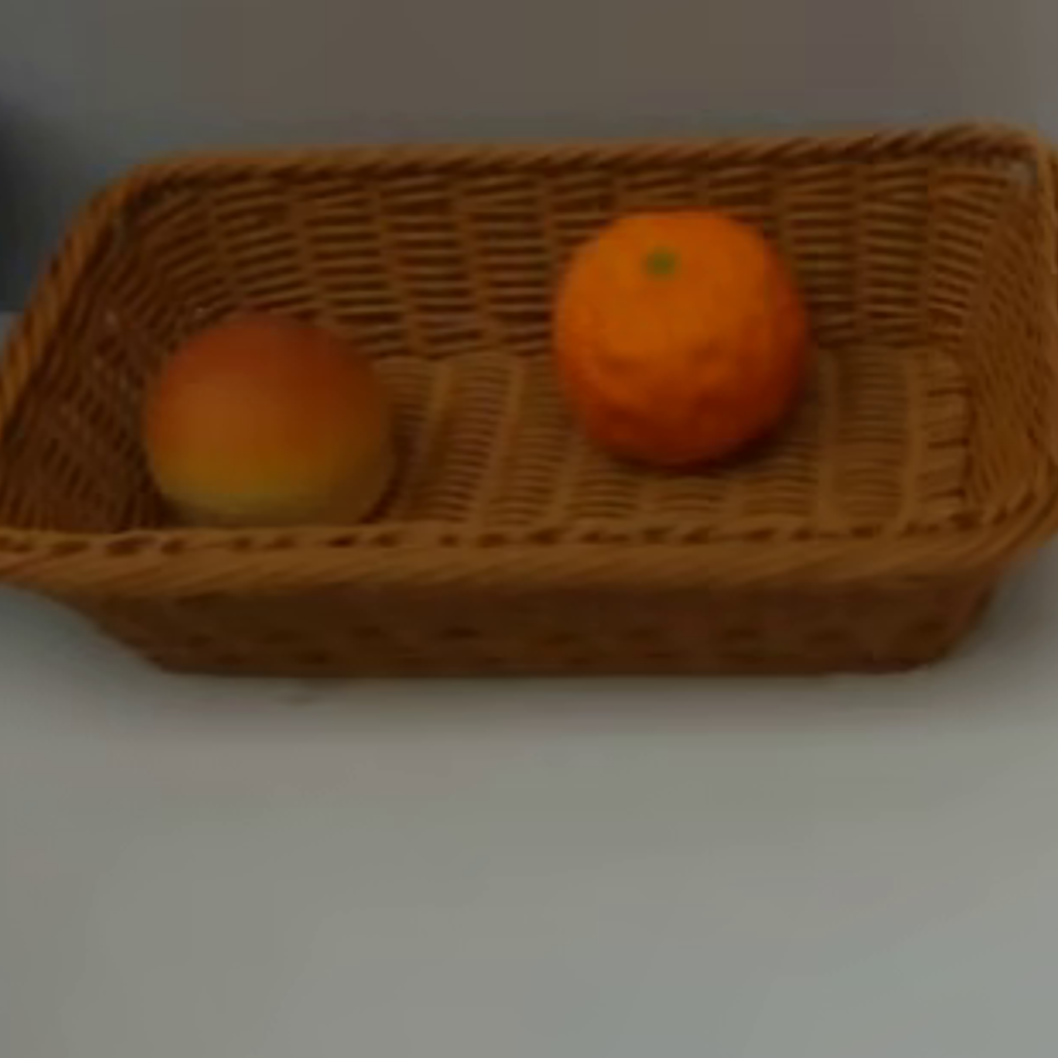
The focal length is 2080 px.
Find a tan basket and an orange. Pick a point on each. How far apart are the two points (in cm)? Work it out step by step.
Tan basket: at (854, 546), depth ≈ 48.9 cm
Orange: at (676, 323), depth ≈ 56.0 cm
Difference in the image plane ≈ 8.3 cm
Depth difference = 56.0 - 48.9 = 7.1 cm
Distance = √(difference in the image plane² + depth difference²) = √(8.3² + 7.1²) = 10.9 cm
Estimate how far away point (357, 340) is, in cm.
64.1
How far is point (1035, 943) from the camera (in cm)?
48.6
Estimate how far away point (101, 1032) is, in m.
0.49
